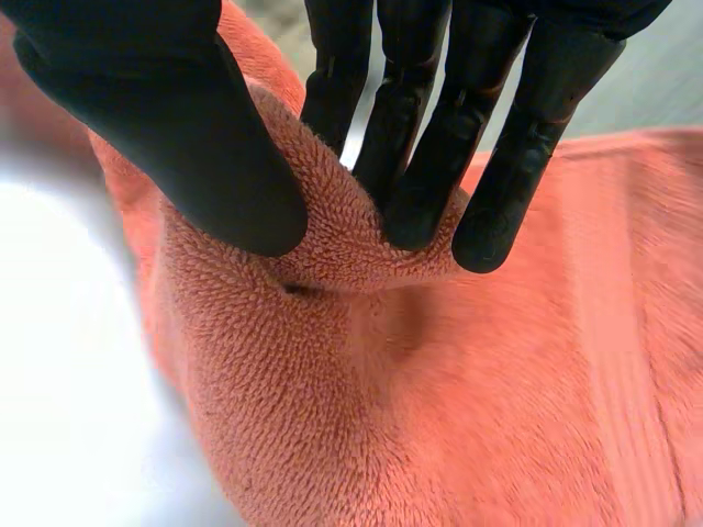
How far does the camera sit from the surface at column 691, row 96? 52 centimetres
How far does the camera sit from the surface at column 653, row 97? 55 centimetres
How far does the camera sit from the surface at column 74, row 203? 26 centimetres
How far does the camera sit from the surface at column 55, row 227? 24 centimetres
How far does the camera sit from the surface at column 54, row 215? 25 centimetres
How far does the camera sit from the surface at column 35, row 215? 24 centimetres
